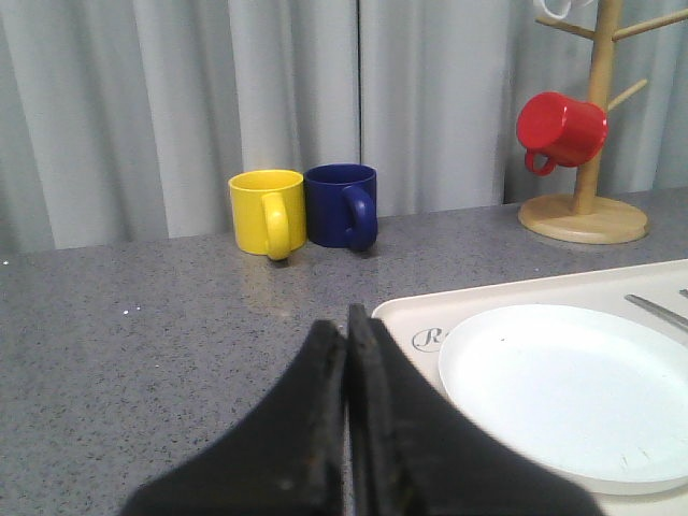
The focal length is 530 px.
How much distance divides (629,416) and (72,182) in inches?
24.22

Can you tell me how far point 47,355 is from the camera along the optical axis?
448 millimetres

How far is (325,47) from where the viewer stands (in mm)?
632

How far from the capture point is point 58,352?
17.79 inches

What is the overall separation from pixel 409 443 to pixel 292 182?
0.584 meters

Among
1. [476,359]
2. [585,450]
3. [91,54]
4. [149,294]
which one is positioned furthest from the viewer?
[91,54]

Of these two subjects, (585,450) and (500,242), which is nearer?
(585,450)

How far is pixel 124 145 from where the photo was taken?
661 mm

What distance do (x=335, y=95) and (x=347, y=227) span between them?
169 millimetres

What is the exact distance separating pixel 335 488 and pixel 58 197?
2.189 feet

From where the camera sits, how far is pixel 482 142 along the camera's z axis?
2.314 ft

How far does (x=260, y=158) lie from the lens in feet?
2.179

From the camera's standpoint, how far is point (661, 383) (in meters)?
0.376

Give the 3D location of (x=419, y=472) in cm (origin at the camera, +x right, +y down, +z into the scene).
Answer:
(0.9, 2.8, 6.2)

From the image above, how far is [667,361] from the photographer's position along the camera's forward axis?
0.386 metres

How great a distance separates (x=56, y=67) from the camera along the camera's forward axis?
590mm

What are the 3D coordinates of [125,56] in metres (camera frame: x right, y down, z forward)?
(-0.258, -0.208, 0.623)

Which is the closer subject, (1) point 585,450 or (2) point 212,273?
(1) point 585,450

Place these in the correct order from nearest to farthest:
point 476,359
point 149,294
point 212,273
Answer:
1. point 476,359
2. point 149,294
3. point 212,273

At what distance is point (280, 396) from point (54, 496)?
0.308m

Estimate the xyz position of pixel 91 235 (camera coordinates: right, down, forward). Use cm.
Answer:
(-31.7, 0.2, 66.5)

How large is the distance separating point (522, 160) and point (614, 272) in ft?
0.857
